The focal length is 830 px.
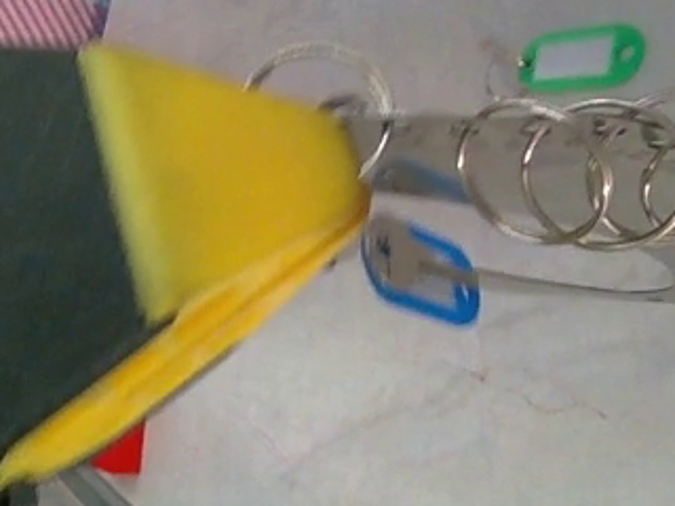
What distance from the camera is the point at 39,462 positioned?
0.101m

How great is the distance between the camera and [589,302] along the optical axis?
0.945ft

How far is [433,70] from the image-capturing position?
1.181ft

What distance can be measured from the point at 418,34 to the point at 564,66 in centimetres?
8.4

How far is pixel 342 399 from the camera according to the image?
1.217 ft

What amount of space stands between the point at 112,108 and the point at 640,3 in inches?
9.66

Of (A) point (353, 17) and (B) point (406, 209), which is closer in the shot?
(B) point (406, 209)

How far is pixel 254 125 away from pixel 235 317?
0.083 ft

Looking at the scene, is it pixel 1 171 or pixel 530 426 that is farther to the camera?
pixel 530 426

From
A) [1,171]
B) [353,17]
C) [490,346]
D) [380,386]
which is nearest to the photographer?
[1,171]

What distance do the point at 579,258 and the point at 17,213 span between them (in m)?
0.235

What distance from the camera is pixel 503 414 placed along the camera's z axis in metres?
0.307

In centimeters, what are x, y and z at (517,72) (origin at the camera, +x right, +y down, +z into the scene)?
(6.9, -7.0, 32.4)

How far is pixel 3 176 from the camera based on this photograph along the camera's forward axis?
0.093 meters

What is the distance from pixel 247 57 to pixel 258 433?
210 mm

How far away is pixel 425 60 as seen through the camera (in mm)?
364

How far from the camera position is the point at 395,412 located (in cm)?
34.6

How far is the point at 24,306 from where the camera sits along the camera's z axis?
91 mm

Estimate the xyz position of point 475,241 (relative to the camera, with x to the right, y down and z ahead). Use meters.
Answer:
(0.054, -0.005, 0.329)

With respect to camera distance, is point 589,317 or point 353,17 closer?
point 589,317

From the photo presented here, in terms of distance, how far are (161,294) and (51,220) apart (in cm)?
1.5

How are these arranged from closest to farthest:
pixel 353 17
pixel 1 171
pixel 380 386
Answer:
pixel 1 171
pixel 380 386
pixel 353 17

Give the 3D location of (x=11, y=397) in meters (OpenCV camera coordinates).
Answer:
(-0.036, 0.016, 0.089)
